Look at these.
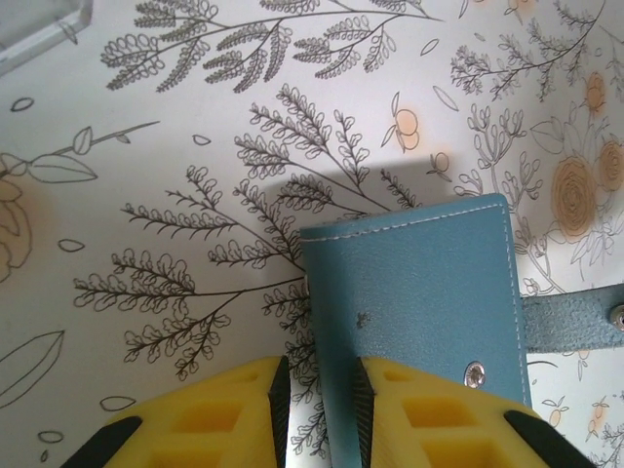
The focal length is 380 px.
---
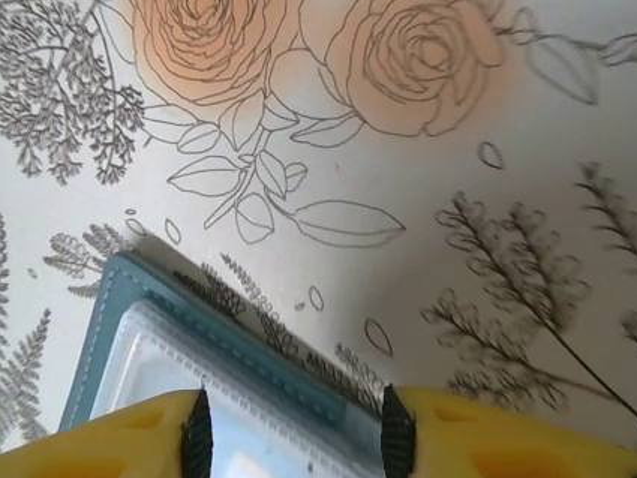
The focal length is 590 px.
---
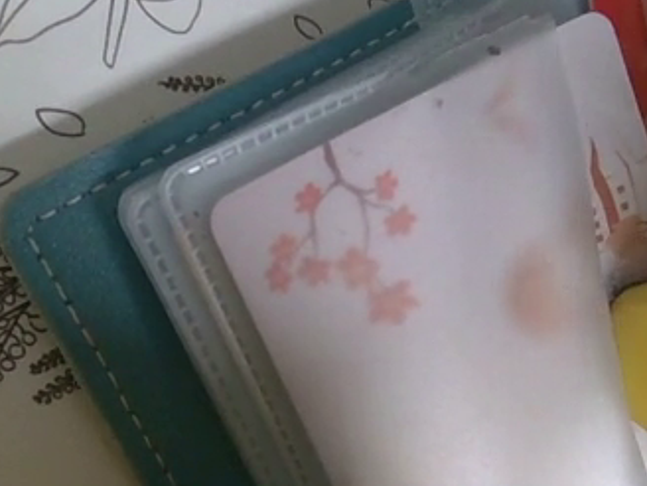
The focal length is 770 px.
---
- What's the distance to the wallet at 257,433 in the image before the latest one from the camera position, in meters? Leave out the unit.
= 0.112
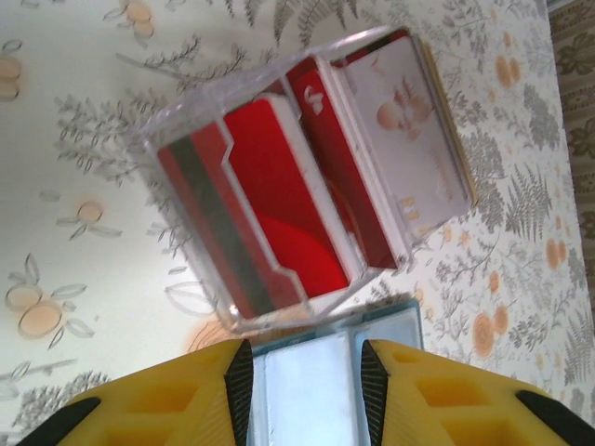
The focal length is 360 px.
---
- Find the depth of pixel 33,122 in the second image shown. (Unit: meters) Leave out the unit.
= 0.135
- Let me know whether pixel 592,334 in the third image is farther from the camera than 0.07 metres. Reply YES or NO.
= YES
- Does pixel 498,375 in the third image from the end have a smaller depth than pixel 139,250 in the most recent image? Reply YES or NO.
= YES
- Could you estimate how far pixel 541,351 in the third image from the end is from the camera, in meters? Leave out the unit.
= 0.093
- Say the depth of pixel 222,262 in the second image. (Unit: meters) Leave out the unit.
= 0.117
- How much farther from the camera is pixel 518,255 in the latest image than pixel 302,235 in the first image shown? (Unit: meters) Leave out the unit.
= 0.301
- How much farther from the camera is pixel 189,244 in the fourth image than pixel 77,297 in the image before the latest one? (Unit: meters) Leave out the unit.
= 0.084
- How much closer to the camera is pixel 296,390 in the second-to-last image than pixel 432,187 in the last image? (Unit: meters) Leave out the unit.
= 0.087
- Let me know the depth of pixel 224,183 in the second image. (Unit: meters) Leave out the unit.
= 0.113
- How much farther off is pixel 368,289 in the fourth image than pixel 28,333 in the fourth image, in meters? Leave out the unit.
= 0.112
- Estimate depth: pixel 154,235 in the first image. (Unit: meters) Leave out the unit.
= 0.089
